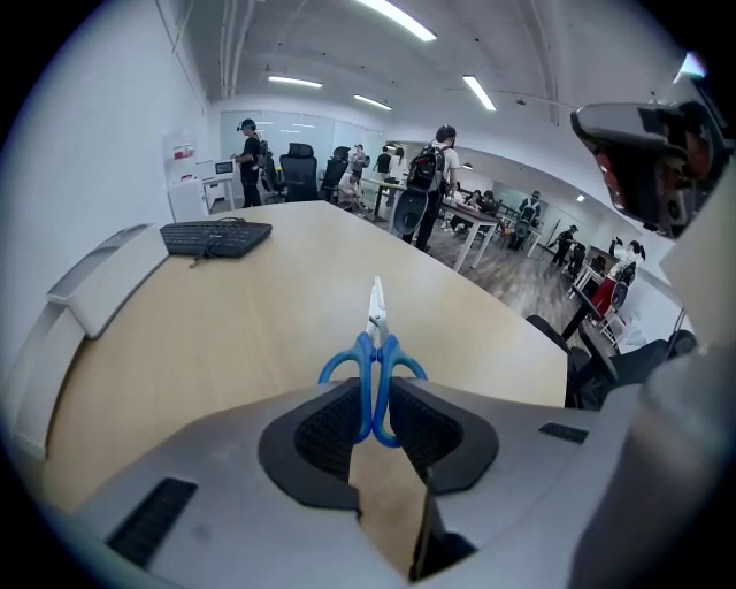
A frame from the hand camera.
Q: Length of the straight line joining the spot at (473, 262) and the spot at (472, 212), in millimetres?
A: 842 millimetres.
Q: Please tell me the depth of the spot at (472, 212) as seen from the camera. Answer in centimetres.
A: 159.4 centimetres.
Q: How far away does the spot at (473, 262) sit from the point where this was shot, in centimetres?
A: 222.1 centimetres.
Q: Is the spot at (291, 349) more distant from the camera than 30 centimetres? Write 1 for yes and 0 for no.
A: 0
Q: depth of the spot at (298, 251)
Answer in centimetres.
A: 33.9 centimetres.
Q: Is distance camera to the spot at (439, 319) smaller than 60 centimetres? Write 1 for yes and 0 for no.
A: 1
